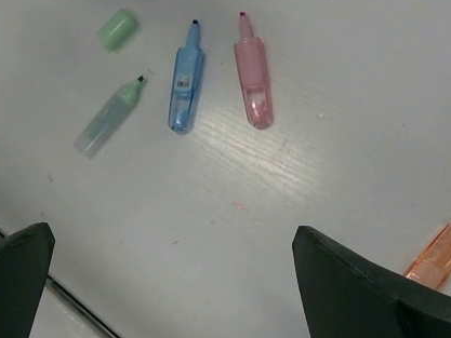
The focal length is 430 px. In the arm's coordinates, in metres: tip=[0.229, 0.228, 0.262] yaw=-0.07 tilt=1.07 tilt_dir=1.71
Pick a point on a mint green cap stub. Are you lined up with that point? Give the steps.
Mint green cap stub: pixel (123, 24)
Where the gripper would land, going straight down: (283, 243)
Gap right in the image ≈ -0.153 m
Gap up in the image ≈ 0.229 m
Image right, in the arm's axes = (cos(yaw), sin(yaw)) = (cos(-0.07), sin(-0.07)) = (0.998, -0.070)
Image up, in the arm's axes = (-sin(yaw), cos(yaw)) = (0.070, 0.998)
Move = gap right · image right + gap up · image up = -0.153 · (0.998, -0.070) + 0.229 · (0.070, 0.998) = (-0.137, 0.239) m
Target = tip + move = (0.229, 0.228) + (-0.137, 0.239) = (0.092, 0.467) m
Length of the move = √((-0.137)² + 0.239²) = 0.275 m
Lined up (within 0.02 m)? 0.275 ≥ 0.02, so no
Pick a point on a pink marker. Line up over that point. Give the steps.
Pink marker: pixel (250, 53)
Where the gripper would land, going straight down: (283, 243)
Gap right in the image ≈ -0.020 m
Gap up in the image ≈ 0.175 m
Image right, in the arm's axes = (cos(yaw), sin(yaw)) = (cos(-0.07), sin(-0.07)) = (0.998, -0.070)
Image up, in the arm's axes = (-sin(yaw), cos(yaw)) = (0.070, 0.998)
Move = gap right · image right + gap up · image up = -0.020 · (0.998, -0.070) + 0.175 · (0.070, 0.998) = (-0.008, 0.176) m
Target = tip + move = (0.229, 0.228) + (-0.008, 0.176) = (0.221, 0.404) m
Length of the move = √((-0.008)² + 0.176²) = 0.176 m
Lined up before the move (within 0.02 m)? 0.176 ≥ 0.02, so no
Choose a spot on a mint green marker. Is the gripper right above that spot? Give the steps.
Mint green marker: pixel (120, 105)
Where the gripper would land, going straight down: (283, 243)
Gap right in the image ≈ -0.159 m
Gap up in the image ≈ 0.143 m
Image right, in the arm's axes = (cos(yaw), sin(yaw)) = (cos(-0.07), sin(-0.07)) = (0.998, -0.070)
Image up, in the arm's axes = (-sin(yaw), cos(yaw)) = (0.070, 0.998)
Move = gap right · image right + gap up · image up = -0.159 · (0.998, -0.070) + 0.143 · (0.070, 0.998) = (-0.149, 0.154) m
Target = tip + move = (0.229, 0.228) + (-0.149, 0.154) = (0.080, 0.382) m
Length of the move = √((-0.149)² + 0.154²) = 0.214 m
Lined up (within 0.02 m)? 0.214 ≥ 0.02, so no
